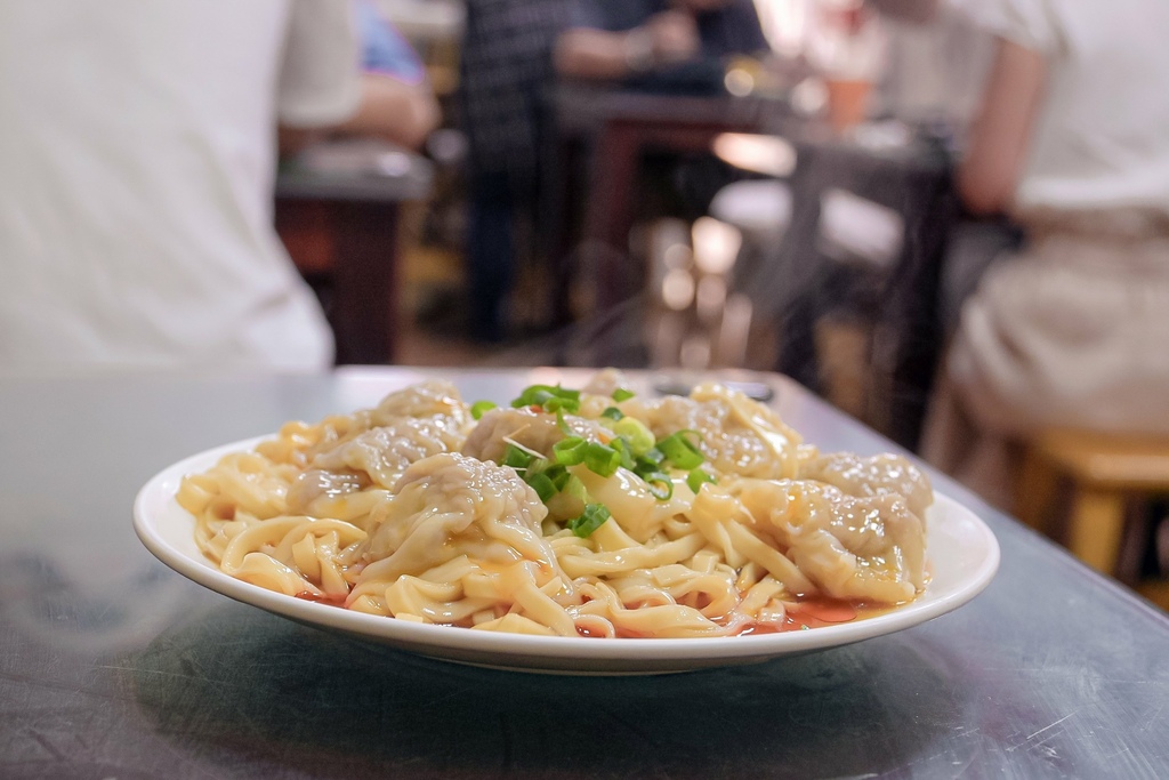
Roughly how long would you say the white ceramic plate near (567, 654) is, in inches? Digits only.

8.5

